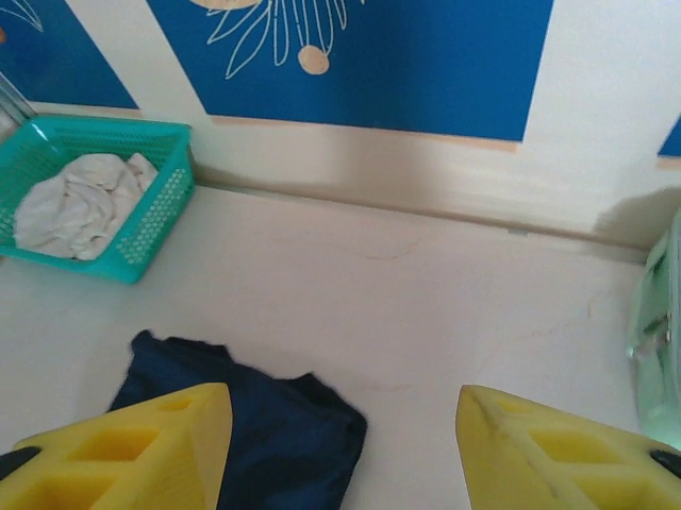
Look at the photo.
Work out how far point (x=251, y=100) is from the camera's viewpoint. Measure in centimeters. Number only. 53.2
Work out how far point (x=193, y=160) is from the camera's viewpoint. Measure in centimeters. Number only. 68.8
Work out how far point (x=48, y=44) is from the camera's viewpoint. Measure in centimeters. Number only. 57.4
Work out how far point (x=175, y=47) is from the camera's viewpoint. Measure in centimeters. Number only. 50.1
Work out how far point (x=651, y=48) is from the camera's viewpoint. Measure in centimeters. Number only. 33.1
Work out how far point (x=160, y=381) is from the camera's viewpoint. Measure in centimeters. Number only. 45.7
